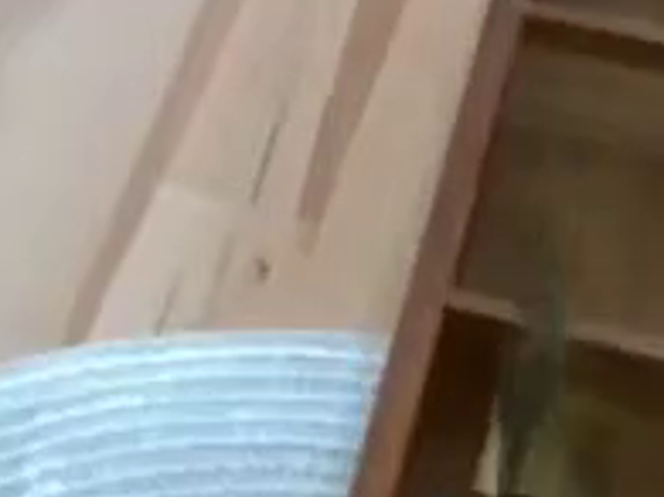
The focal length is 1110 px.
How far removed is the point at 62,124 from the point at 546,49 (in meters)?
0.13

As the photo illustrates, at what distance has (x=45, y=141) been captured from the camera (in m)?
0.30

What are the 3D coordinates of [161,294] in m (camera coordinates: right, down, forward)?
(-0.041, 0.012, 0.275)

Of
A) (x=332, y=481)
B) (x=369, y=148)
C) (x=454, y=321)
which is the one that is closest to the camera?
(x=454, y=321)

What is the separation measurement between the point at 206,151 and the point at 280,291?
0.05 metres

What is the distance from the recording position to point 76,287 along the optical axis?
27.8 cm

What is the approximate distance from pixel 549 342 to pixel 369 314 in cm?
6.8

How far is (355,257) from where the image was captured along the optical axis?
0.28 m

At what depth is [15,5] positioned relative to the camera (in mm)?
327

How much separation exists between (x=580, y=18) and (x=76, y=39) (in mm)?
145

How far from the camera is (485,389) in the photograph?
21.4cm

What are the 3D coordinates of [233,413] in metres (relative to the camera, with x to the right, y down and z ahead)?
(-0.023, 0.038, 0.255)

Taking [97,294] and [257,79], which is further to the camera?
[257,79]

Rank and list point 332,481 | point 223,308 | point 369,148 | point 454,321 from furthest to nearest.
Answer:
point 369,148 > point 223,308 > point 332,481 > point 454,321

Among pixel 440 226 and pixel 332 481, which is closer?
pixel 440 226

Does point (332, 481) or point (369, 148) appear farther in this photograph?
point (369, 148)

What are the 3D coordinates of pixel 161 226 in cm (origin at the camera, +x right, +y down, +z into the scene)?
(-4.3, -0.5, 28.6)

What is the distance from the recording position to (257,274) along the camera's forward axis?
0.28 m

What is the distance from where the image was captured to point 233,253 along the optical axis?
28.0 cm

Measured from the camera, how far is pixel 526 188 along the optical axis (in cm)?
27.5

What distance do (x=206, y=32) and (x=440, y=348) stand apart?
0.15 metres

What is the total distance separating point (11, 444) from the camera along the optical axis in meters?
0.25
